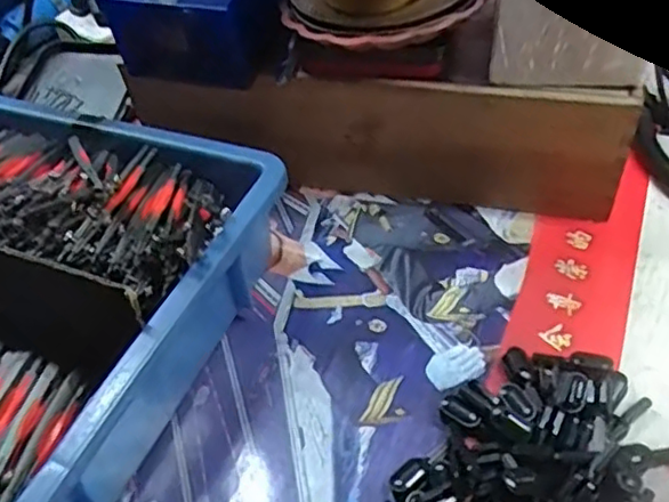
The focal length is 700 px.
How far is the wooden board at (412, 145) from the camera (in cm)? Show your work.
Endpoints: (140, 119), (630, 151)
Actual size ≈ 33.1 cm
Apparent size = √((630 − 140)² + (151 − 119)²) = 491 px
Distance = focal length × actual size ÷ apparent size = 700 × 33.1 ÷ 491 = 47.2 cm
